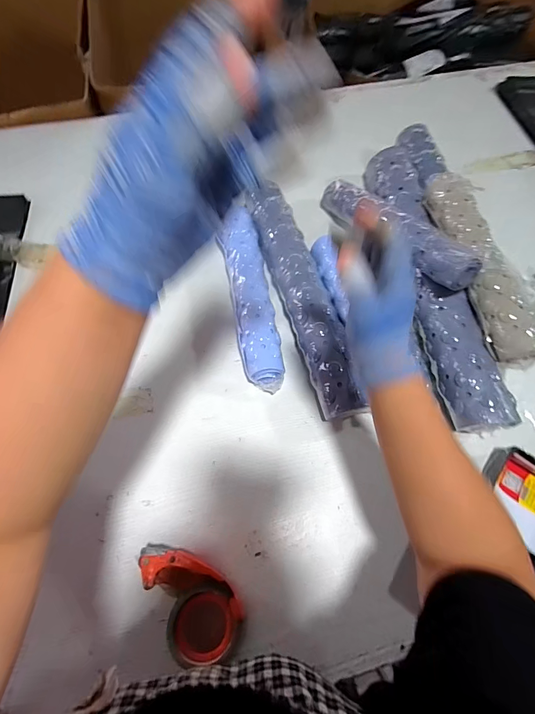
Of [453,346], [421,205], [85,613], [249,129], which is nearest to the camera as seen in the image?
[249,129]

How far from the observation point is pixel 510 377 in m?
0.625

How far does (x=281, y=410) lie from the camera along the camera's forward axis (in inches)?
23.34

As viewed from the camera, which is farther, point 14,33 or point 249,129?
point 14,33

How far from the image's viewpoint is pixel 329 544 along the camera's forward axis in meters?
0.512

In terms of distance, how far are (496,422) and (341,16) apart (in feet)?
5.006

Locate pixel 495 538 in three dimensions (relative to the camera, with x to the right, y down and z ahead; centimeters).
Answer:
(19.3, 15.4, 29.3)

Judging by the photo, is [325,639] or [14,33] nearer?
[325,639]

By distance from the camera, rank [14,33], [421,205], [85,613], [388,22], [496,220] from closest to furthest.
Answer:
[85,613]
[421,205]
[496,220]
[388,22]
[14,33]

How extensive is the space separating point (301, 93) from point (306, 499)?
0.504 metres

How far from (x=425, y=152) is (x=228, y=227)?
18.23 inches

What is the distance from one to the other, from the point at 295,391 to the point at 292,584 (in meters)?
0.287

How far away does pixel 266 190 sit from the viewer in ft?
2.269

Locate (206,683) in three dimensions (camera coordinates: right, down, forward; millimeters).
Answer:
(-42, 224, 238)

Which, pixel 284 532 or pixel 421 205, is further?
pixel 421 205

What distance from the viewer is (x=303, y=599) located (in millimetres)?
487

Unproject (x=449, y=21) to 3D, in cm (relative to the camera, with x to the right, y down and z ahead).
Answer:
(62.2, -114.5, 118.1)

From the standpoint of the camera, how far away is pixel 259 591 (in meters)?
0.490

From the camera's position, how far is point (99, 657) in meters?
0.454

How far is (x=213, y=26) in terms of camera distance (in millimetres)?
171

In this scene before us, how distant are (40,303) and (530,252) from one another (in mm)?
909

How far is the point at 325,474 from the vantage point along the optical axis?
1.802 ft

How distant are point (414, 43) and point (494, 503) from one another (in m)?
1.610
